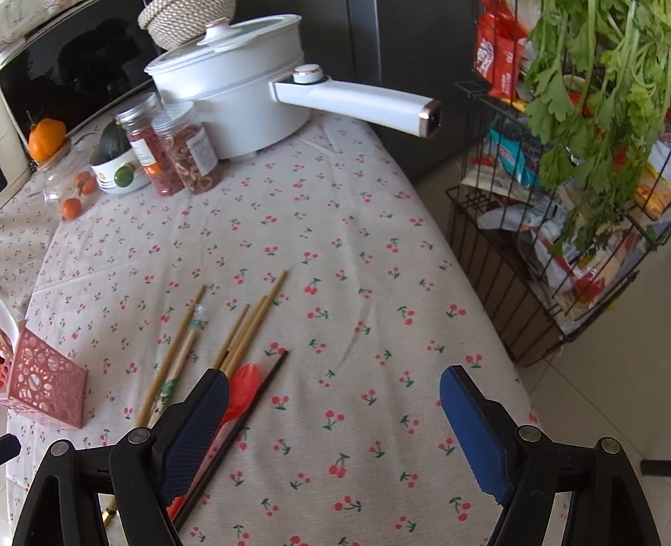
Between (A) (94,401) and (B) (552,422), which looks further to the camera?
(B) (552,422)

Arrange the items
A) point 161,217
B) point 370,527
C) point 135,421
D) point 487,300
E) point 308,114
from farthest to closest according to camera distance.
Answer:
point 487,300, point 308,114, point 161,217, point 135,421, point 370,527

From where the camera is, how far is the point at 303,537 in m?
0.158

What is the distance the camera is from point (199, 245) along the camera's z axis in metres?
0.332

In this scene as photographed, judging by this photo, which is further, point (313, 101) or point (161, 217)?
point (161, 217)

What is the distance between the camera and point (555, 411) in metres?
0.452

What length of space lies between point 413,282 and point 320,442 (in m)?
0.153

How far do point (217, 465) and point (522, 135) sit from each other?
418 millimetres

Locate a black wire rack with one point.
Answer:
(524, 261)

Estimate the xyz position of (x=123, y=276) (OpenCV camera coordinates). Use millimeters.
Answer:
(-265, -9, 321)

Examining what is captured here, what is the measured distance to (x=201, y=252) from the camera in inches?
12.81

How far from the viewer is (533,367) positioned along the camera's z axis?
508 millimetres

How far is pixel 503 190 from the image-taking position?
372 mm

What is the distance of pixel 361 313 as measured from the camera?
260 mm

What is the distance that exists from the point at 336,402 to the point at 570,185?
311 millimetres

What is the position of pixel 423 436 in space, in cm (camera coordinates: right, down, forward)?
(5.9, 10.6, 19.2)

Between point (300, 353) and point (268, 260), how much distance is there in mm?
108

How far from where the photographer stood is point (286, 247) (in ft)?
1.029
